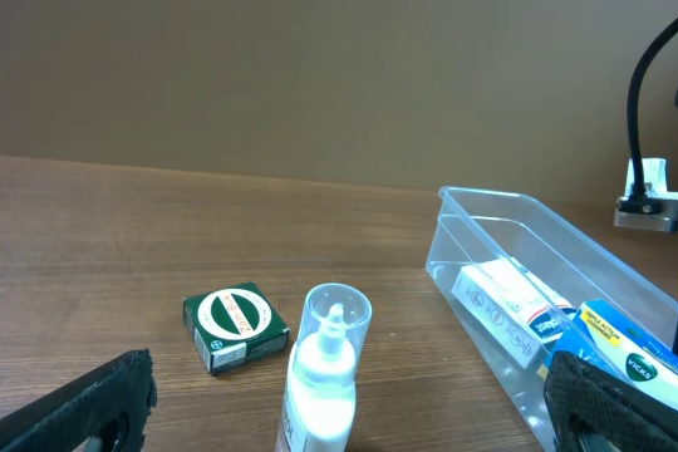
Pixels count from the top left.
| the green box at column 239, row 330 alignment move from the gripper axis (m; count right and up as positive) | -0.08, -0.13 |
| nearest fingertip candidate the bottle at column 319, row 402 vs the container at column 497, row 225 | bottle |
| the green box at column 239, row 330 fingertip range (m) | 0.23 |
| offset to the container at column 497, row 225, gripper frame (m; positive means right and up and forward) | 0.17, -0.14, 0.37 |
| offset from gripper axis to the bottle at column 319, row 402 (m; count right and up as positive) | -0.01, -0.08 |
